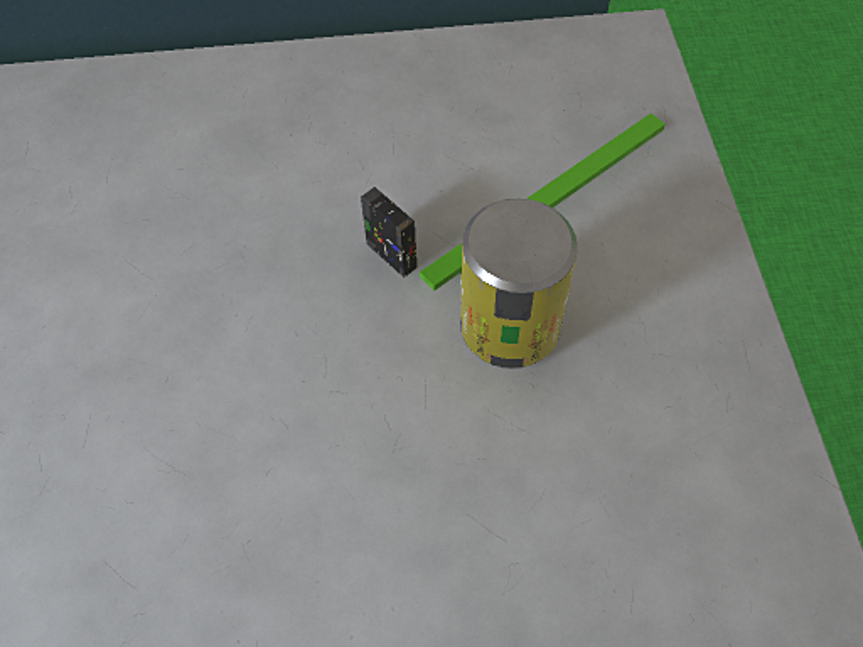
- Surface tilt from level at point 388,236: 90 deg
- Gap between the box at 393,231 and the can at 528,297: 51 mm
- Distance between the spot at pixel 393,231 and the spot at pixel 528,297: 133 mm
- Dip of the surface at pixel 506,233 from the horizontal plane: 0 deg
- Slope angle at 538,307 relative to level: 90 deg
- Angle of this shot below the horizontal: 59 deg
